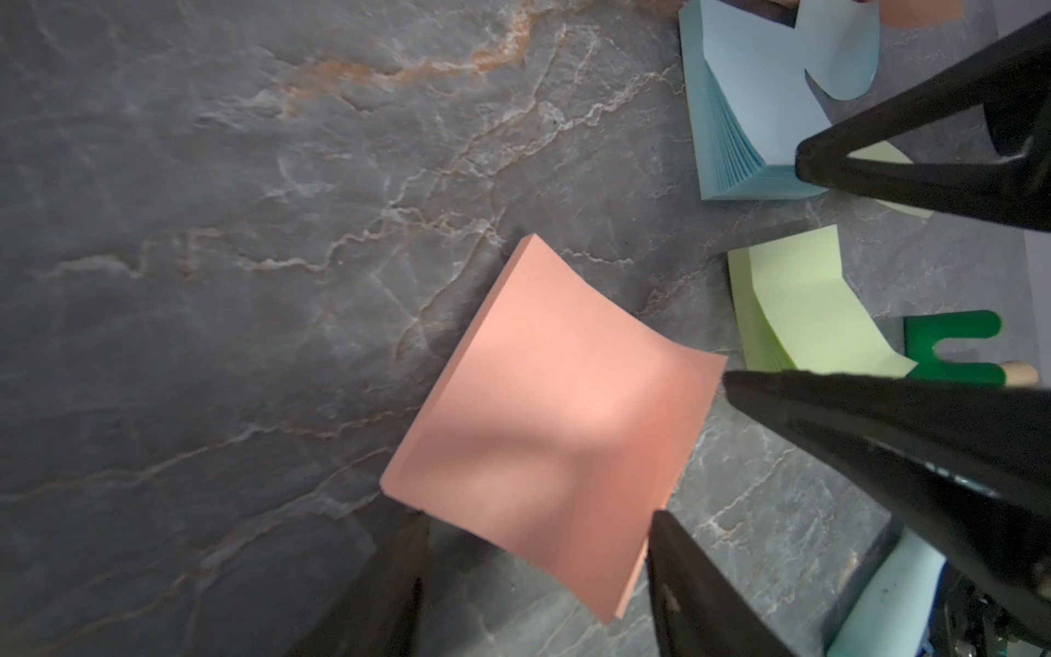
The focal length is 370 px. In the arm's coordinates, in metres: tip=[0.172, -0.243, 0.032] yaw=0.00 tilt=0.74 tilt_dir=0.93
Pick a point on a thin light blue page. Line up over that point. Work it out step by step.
Thin light blue page: pixel (837, 26)
Where the gripper would land: (508, 514)
Gap right in the picture ~ 0.208 m
Gap up in the picture ~ 0.225 m
Picture right, in the arm's axes = (cos(yaw), sin(yaw)) = (cos(0.00), sin(0.00)) = (1.000, 0.000)
Picture up, in the arm's axes = (-sin(yaw), cos(yaw)) = (0.000, 1.000)
Move = gap right * picture right + gap up * picture up = 0.208 * (1.000, 0.000) + 0.225 * (0.000, 1.000) = (0.208, 0.225) m
New position = tip + move = (0.172, -0.243) + (0.208, 0.225) = (0.380, -0.018) m
Length of the move = sqrt(0.208**2 + 0.225**2) = 0.306 m
Lined up before the move (within 0.02 m)? 0.306 >= 0.02, so no
